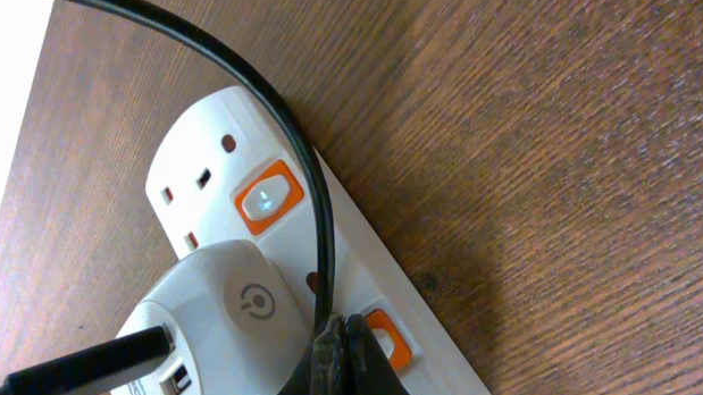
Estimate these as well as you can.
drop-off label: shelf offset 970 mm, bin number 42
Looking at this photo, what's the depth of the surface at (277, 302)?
3.6 inches
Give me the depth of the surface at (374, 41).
4.7 inches
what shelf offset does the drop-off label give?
970 mm
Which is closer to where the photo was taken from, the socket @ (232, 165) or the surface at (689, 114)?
The surface at (689, 114)
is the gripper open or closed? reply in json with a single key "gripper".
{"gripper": "closed"}
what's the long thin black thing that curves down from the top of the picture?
it's a black cable.
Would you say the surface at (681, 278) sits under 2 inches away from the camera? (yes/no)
No
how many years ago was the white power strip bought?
the photo can't show when it was bought, so i can't tell.
